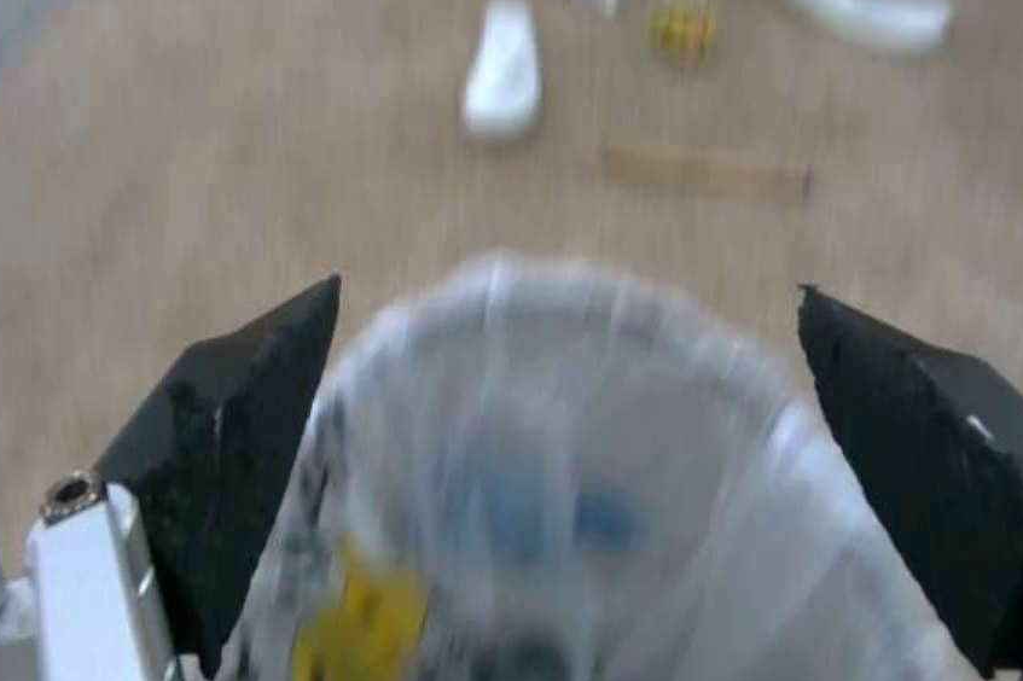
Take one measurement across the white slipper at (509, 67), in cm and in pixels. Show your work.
Real span ~ 9.7 cm
Edges: (475, 61), (539, 73)
Span in the image = sqrt((539 - 475)**2 + (73 - 61)**2) = 65 px
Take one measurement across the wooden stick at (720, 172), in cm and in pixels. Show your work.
Real span ~ 25.5 cm
Edges: (600, 158), (810, 184)
Span in the image = sqrt((810 - 600)**2 + (184 - 158)**2) = 212 px
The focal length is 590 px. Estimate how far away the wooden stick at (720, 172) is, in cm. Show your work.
Distance from the camera = focal length * real span / span in the image = 590 * 25.5 / 212 = 71.0 cm
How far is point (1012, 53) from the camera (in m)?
0.851
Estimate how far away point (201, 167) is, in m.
0.770
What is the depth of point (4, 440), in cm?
55.3
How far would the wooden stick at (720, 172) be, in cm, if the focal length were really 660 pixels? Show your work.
Distance from the camera = focal length * real span / span in the image = 660 * 25.5 / 212 = 79.4 cm
